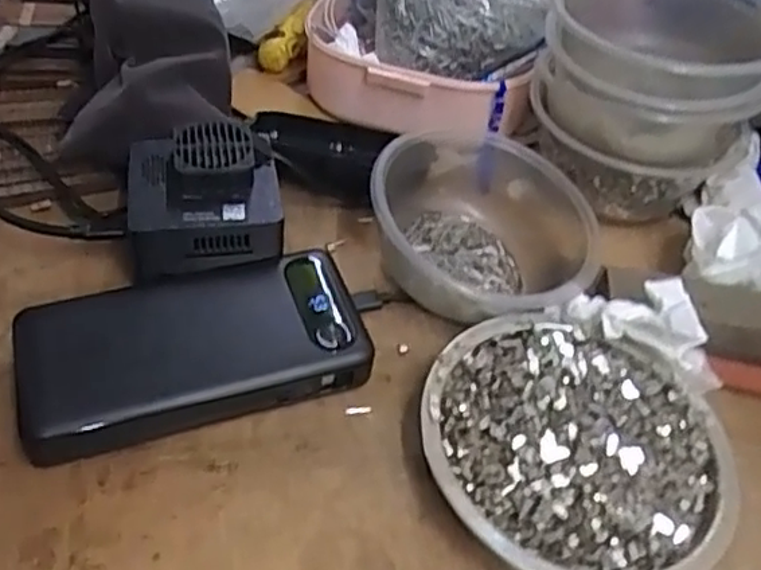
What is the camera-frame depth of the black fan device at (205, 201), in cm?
40.1
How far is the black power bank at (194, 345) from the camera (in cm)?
36.2
